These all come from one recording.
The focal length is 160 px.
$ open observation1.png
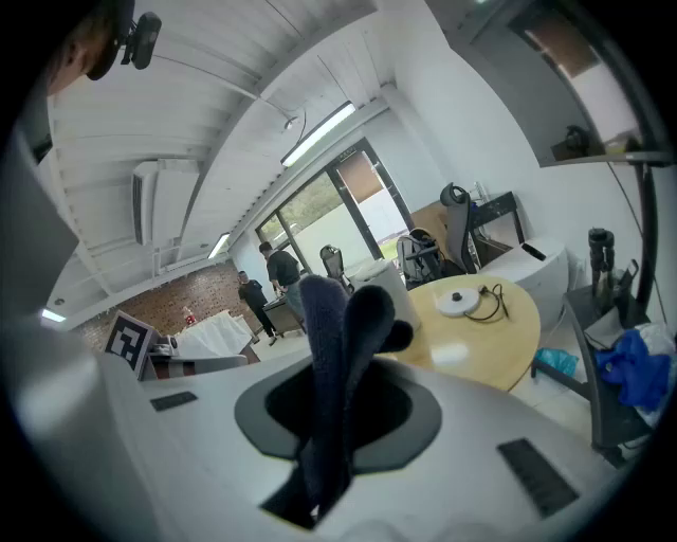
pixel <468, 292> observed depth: 0.454 m
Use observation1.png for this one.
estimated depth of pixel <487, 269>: 0.865 m
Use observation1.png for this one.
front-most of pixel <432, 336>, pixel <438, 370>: pixel <438, 370>
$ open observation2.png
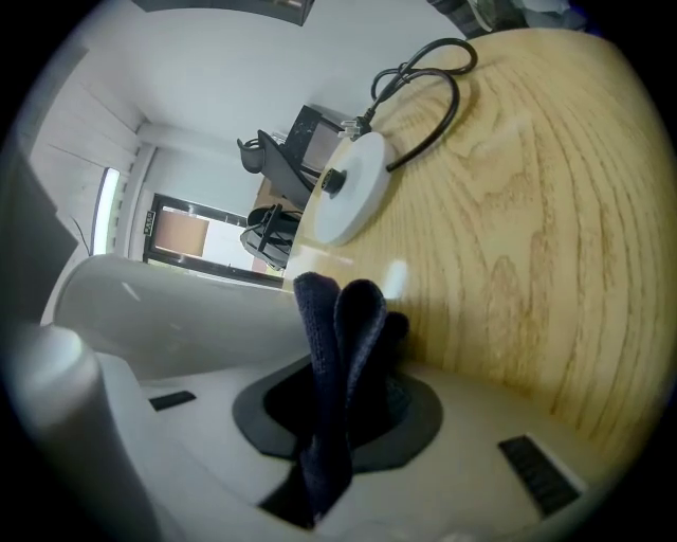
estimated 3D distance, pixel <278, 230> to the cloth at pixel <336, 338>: 0.698 m
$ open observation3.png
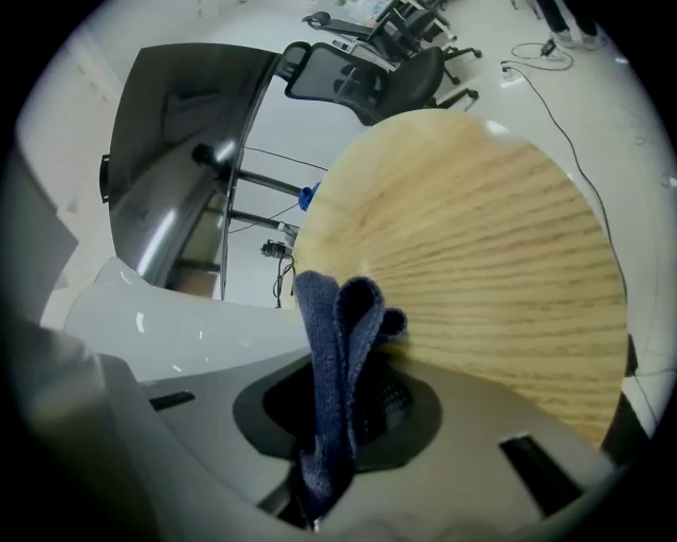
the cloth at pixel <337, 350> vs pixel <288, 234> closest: the cloth at pixel <337, 350>
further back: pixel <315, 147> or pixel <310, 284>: pixel <315, 147>
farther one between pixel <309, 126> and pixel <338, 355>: pixel <309, 126>
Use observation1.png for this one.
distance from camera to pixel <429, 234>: 1.129 m
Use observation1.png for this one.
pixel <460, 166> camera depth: 1.375 m
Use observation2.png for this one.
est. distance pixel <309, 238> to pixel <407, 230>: 0.205 m
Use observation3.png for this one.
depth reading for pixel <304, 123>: 0.994 m
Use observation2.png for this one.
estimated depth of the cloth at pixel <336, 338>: 0.081 m
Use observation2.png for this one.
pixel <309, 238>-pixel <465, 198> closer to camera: pixel <465, 198>
